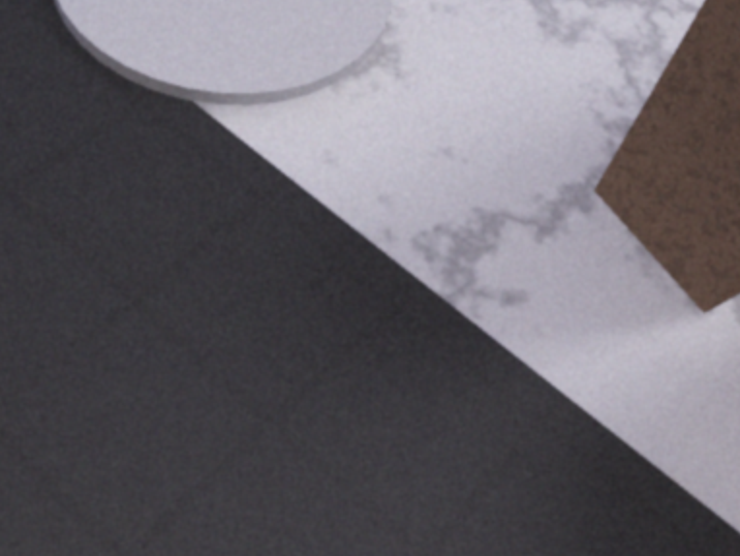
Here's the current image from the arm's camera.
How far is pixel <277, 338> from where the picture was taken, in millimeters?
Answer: Maybe 212 mm.
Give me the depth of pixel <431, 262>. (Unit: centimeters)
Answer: Approximately 23.2 cm.
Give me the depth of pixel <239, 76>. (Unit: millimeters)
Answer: Somewhere near 245 mm.
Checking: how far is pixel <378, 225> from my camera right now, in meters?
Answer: It's roughly 0.235 m from the lens.
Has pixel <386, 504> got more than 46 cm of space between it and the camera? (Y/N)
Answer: N
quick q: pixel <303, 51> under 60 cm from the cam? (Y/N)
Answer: Y
